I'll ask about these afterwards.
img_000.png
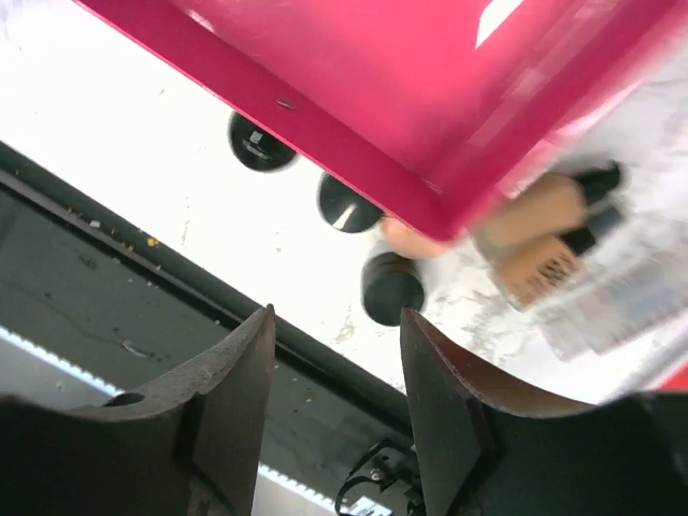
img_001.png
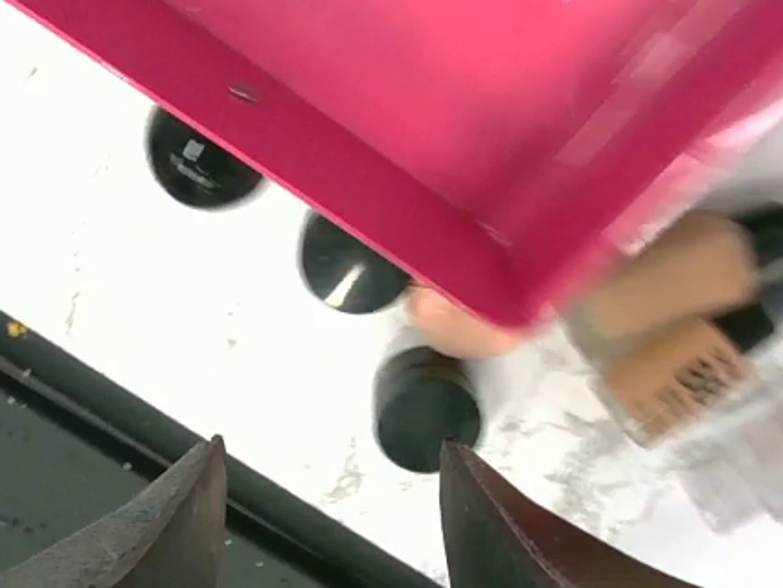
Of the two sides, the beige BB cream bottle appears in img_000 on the right.
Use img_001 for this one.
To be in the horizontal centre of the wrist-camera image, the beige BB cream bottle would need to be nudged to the left.
